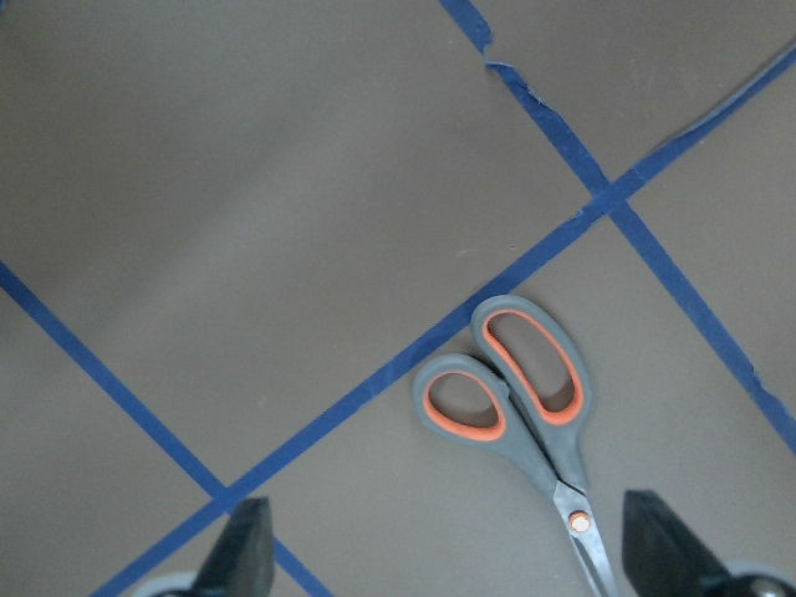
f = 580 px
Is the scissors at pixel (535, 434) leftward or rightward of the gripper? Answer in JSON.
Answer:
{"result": "right"}
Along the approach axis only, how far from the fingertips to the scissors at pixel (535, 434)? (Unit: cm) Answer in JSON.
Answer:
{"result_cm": 11.8}
